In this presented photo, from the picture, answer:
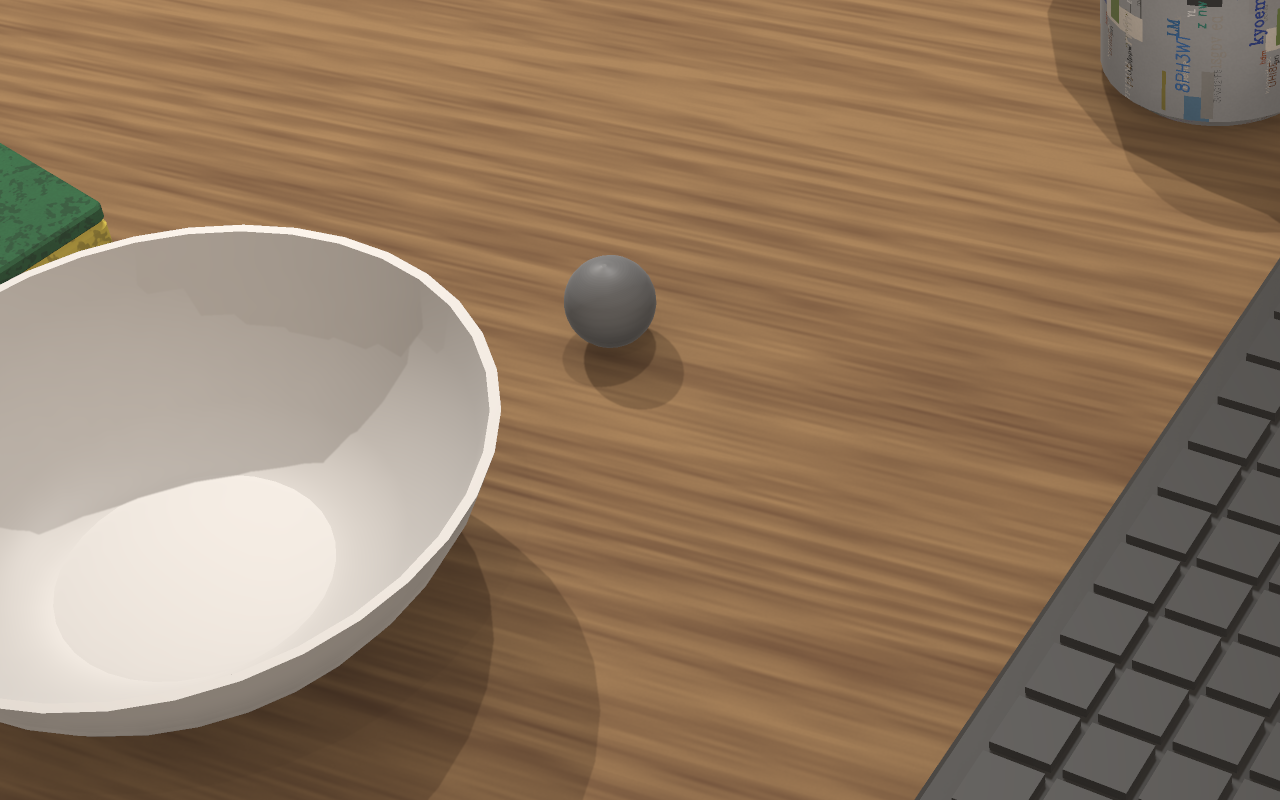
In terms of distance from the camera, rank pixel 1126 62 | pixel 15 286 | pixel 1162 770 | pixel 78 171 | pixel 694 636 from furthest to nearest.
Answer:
pixel 78 171
pixel 1126 62
pixel 15 286
pixel 694 636
pixel 1162 770

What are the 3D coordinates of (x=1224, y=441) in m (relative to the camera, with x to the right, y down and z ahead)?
(0.152, 0.011, 0.693)

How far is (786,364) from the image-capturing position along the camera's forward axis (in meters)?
0.76

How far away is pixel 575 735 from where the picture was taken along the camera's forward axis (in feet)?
2.19

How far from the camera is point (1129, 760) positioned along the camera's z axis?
0.62 m

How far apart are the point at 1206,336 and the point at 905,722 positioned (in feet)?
0.54

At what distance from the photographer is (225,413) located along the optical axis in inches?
29.84

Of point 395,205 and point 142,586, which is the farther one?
point 395,205

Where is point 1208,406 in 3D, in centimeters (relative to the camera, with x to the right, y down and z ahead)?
(15.1, 0.2, 70.8)

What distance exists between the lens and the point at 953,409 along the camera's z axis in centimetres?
73.9

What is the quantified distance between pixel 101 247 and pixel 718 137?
203 mm

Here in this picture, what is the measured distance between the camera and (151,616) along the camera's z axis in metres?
0.71

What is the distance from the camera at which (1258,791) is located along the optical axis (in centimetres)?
60.8

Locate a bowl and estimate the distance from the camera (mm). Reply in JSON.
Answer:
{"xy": [222, 469], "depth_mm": 750}

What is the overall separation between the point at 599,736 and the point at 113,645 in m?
0.14

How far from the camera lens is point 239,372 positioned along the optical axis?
75.9 cm

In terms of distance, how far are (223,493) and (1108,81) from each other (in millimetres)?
309

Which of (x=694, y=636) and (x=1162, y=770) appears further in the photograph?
(x=694, y=636)
